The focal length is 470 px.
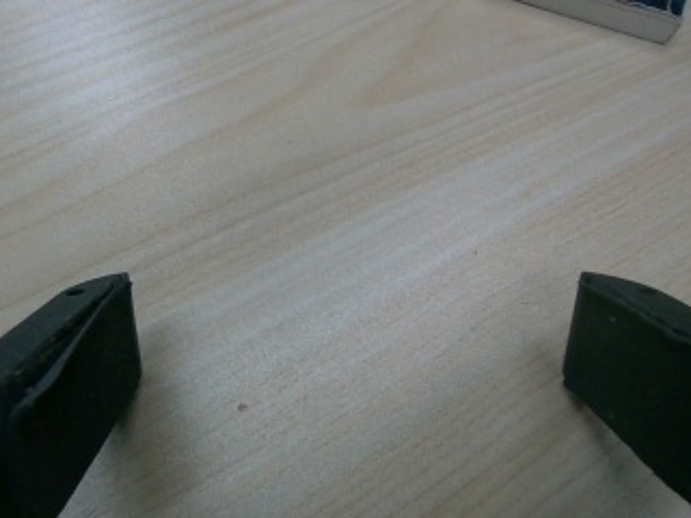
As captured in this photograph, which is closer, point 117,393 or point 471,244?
point 117,393

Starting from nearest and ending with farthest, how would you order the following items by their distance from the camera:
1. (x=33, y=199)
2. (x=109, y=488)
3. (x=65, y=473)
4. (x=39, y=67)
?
(x=65, y=473)
(x=109, y=488)
(x=33, y=199)
(x=39, y=67)

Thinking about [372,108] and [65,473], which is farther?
[372,108]

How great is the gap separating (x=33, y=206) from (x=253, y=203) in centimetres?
5.5

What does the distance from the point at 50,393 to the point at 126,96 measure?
102 mm

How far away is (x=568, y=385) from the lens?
0.100 metres

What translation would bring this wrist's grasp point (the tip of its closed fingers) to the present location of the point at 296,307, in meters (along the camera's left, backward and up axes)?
(0.013, 0.008, -0.003)

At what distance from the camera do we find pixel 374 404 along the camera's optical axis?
9.7 centimetres

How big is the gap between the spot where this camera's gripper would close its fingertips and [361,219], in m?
0.018

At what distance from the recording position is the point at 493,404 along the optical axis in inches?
3.91

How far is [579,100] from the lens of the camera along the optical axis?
0.471ft

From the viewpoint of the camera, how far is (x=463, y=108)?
0.457ft

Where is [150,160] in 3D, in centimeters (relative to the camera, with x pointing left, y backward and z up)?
(5.2, -12.2, 2.6)

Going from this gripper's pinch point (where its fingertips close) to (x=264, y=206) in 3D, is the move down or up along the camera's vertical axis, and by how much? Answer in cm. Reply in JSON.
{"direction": "up", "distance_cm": 2.1}

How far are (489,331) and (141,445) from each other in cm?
7.7

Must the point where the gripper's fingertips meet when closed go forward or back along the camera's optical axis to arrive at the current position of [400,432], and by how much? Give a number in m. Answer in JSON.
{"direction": "back", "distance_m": 0.019}

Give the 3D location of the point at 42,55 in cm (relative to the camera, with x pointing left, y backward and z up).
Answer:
(9.4, -13.8, 6.3)

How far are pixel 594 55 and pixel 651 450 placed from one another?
127mm

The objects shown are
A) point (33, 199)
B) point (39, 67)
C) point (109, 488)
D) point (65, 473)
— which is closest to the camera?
point (65, 473)

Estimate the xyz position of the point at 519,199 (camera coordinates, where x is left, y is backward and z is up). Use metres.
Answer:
(-0.045, -0.125, 0.015)

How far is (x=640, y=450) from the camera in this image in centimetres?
7.5

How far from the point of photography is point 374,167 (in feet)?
0.416

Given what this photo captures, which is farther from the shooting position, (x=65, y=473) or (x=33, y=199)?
(x=33, y=199)

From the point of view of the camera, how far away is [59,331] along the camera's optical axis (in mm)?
64

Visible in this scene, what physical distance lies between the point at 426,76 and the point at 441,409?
0.098m

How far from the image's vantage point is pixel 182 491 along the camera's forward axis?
0.086 m

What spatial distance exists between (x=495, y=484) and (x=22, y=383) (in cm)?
8.3
